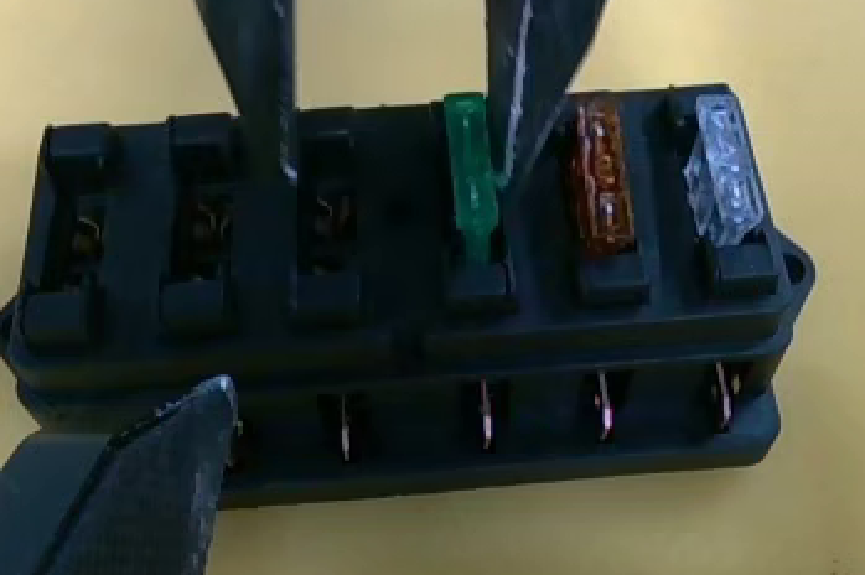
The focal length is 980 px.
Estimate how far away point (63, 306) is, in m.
0.11
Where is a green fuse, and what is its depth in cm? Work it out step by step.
Location: (474, 184)
Opposite edges: (464, 96), (481, 264)
Span in pixels = √((481 − 464)² + (264 − 96)²) = 169 px
Real span ≈ 2.1 cm
Depth = focal length × real span / span in pixels = 980 × 2.1 / 169 = 12.2 cm
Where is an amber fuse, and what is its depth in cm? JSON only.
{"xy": [601, 184], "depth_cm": 11.3}
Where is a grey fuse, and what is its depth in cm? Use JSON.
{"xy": [727, 184], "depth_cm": 11.4}
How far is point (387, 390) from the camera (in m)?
0.12
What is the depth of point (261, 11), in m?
0.09
